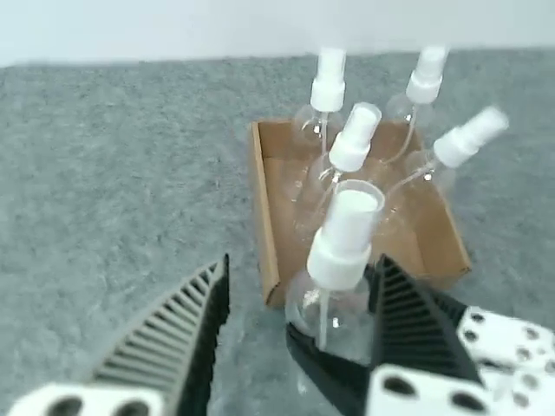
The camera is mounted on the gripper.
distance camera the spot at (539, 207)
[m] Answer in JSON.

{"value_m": 0.427}

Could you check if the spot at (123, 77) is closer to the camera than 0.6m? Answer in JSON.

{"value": true}

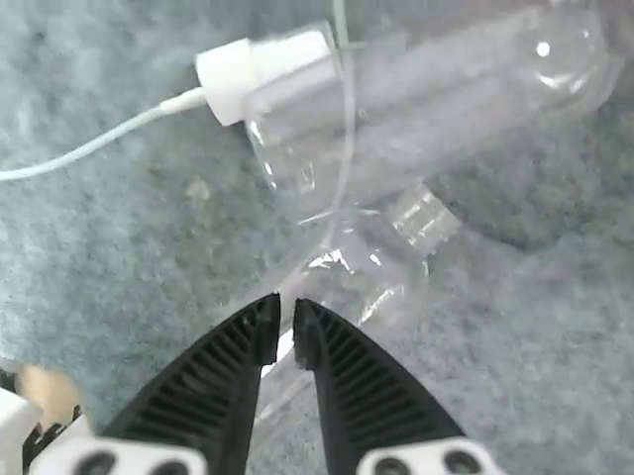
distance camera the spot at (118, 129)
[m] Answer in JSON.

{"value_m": 0.176}

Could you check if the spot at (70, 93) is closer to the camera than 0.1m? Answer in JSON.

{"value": false}

